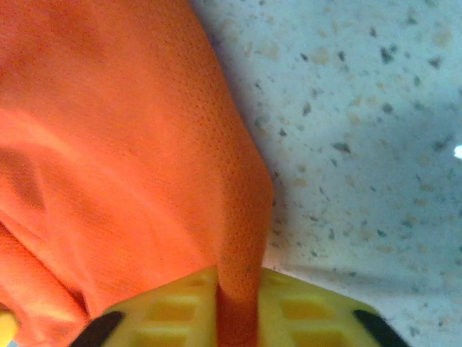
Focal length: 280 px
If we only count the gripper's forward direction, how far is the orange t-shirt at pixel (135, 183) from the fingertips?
2.1 cm in the pointing direction.

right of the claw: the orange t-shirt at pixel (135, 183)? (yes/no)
no

